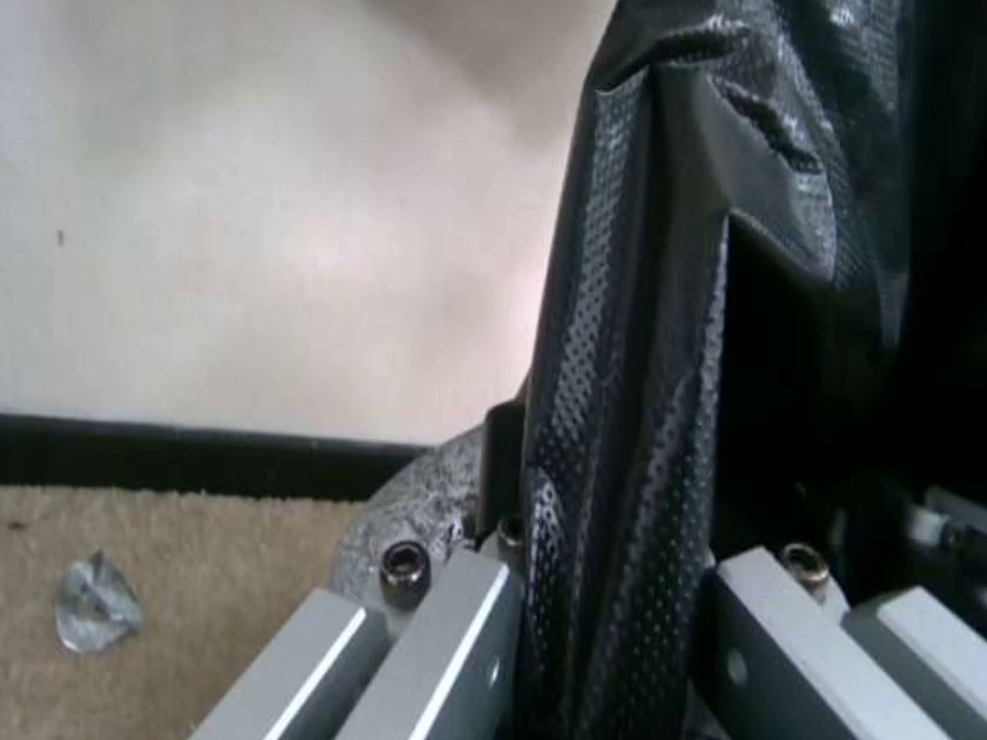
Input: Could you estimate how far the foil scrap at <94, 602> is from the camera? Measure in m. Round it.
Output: 0.40 meters
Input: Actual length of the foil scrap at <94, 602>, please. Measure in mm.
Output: 61 millimeters
